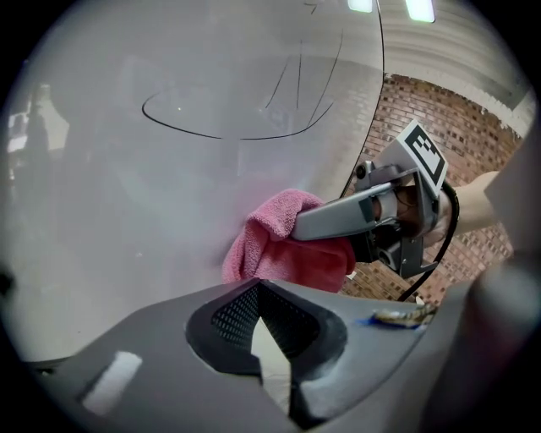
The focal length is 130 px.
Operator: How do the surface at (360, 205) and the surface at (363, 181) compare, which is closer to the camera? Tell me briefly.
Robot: The surface at (360, 205) is nearer the lens.
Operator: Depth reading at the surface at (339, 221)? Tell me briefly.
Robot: About 0.102 meters.
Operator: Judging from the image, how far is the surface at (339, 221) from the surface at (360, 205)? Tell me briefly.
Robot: Close to 0.023 meters.
